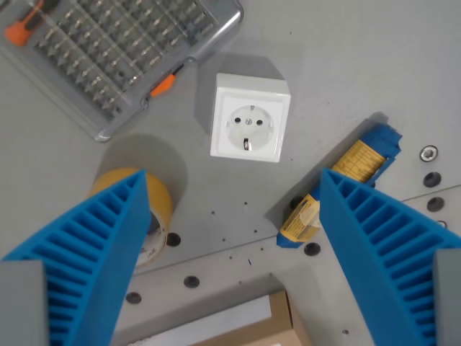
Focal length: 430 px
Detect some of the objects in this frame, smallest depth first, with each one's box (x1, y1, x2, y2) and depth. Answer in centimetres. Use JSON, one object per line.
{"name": "screwdriver bit set", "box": [1, 0, 243, 141], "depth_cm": 36.8}
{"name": "white power socket", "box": [210, 74, 291, 162], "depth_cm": 37.2}
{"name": "blue and yellow tube", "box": [277, 124, 402, 248], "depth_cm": 39.6}
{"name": "yellow tape roll", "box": [90, 168, 173, 268], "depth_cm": 41.1}
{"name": "metal nut", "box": [420, 146, 438, 162], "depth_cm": 43.0}
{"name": "cardboard box", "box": [194, 290, 313, 346], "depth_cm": 45.0}

